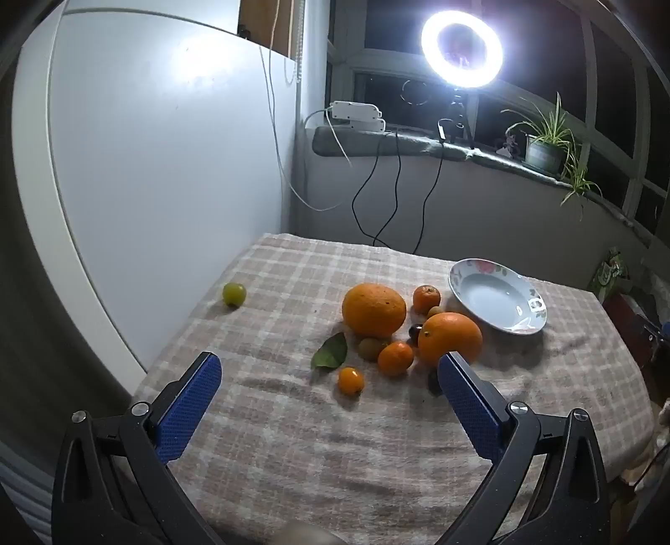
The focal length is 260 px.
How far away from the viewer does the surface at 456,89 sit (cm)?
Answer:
In this image, the depth of the surface at 456,89 is roughly 56.9 centimeters.
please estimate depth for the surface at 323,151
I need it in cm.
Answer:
In camera coordinates, the surface at 323,151 has a depth of 63.1 centimeters.
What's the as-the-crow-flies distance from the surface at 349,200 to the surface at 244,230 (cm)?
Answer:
The real-world distance between the surface at 349,200 and the surface at 244,230 is approximately 33.8 centimeters.
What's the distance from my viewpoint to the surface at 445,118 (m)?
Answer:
In this image, the depth of the surface at 445,118 is roughly 0.616 meters.
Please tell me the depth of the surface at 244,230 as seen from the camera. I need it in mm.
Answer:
Along the camera's viewing axis, the surface at 244,230 is 470 millimeters out.
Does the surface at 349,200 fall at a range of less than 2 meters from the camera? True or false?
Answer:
true
